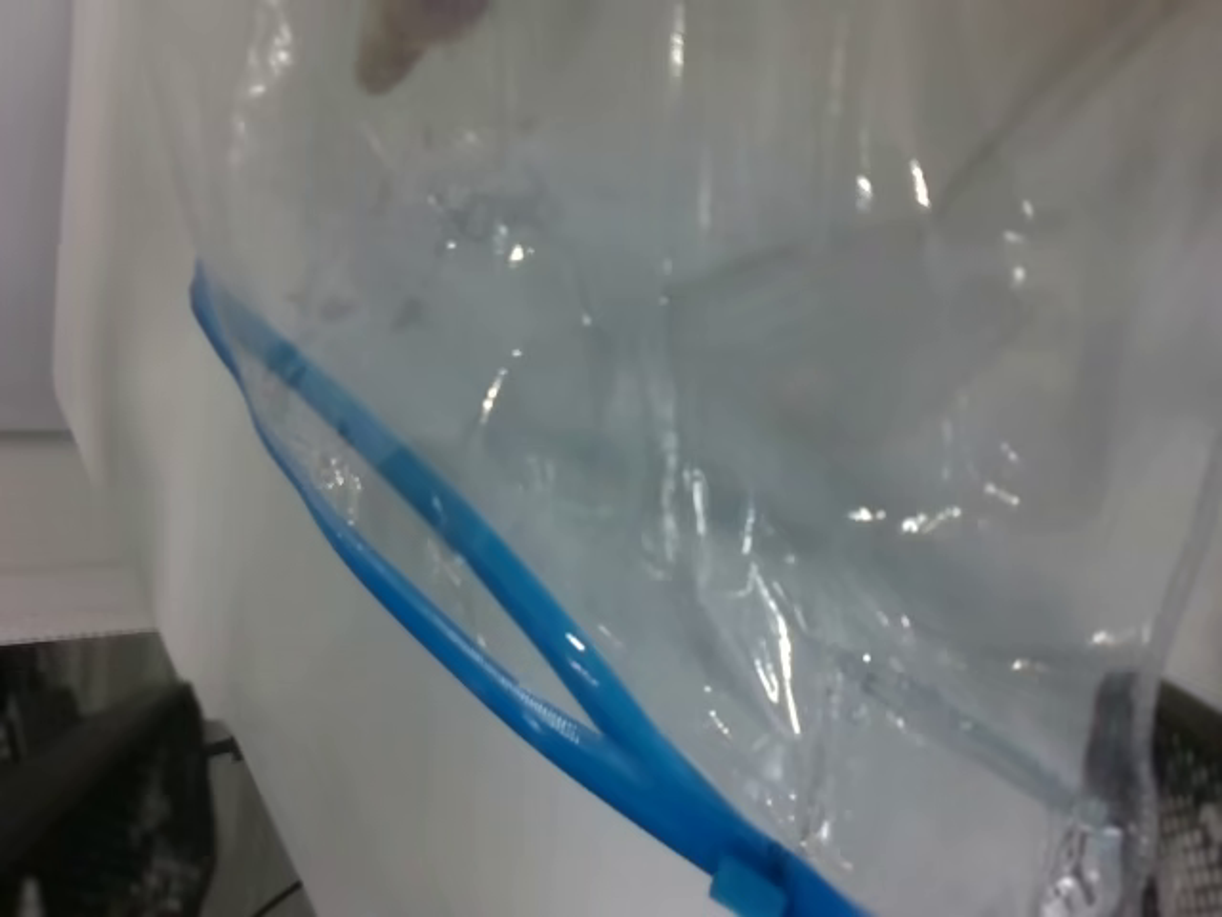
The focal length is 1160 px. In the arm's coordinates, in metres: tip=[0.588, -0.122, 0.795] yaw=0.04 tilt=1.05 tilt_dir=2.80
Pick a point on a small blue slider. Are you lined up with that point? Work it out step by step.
Small blue slider: pixel (745, 889)
Where the gripper would land if lowered straight down: (1043, 668)
Gap right in the picture ≈ -0.012 m
Gap up in the picture ≈ -0.025 m
Picture right, in the arm's axes = (cos(yaw), sin(yaw)) = (cos(0.04), sin(0.04)) = (0.999, 0.040)
Picture up, in the arm's axes = (-sin(yaw), cos(yaw)) = (-0.040, 0.999)
Move = gap right × picture right + gap up × picture up = -0.012 × (0.999, 0.040) + (-0.025) × (-0.040, 0.999) = (-0.011, -0.025) m
New position = tip + move = (0.588, -0.122) + (-0.011, -0.025) = (0.577, -0.147) m
Length of the move = √((-0.011)² + (-0.025)²) = 0.027 m
Lined up (within 0.02 m)? 0.027 ≥ 0.02, so no
